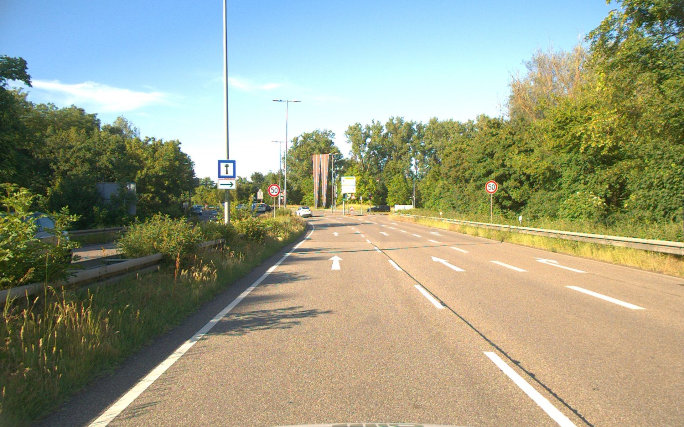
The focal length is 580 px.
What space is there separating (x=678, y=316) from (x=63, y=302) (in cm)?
857

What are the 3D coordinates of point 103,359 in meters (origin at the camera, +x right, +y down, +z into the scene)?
(-2.37, 1.39, 5.58)

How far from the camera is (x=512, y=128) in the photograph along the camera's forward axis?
190 feet

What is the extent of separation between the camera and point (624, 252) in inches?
684

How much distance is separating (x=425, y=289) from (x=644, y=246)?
8979mm

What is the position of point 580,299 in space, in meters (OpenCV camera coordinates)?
(4.25, 1.56, 10.49)

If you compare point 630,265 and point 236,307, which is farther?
point 630,265

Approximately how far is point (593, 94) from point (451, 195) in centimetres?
2523

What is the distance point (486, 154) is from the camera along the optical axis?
50336mm

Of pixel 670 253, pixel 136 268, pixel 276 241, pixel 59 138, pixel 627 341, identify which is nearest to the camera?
pixel 627 341

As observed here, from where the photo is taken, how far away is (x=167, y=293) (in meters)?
8.65

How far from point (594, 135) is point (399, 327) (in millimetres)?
23995

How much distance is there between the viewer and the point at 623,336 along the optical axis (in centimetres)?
729

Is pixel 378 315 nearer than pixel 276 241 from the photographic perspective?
Yes

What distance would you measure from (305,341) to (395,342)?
42.6 inches

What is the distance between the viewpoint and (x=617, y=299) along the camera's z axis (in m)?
10.5

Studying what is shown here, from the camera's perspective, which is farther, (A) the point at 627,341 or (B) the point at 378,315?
(B) the point at 378,315

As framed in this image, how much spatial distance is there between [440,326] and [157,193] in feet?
182

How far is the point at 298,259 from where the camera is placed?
18.5 m

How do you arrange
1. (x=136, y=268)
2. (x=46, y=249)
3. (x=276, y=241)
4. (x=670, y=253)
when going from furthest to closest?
(x=276, y=241) > (x=670, y=253) > (x=136, y=268) > (x=46, y=249)

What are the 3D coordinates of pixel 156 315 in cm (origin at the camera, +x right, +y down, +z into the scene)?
(-249, 131, 752)

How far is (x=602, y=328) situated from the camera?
783 cm

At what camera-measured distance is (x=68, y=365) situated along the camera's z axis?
5.04 metres
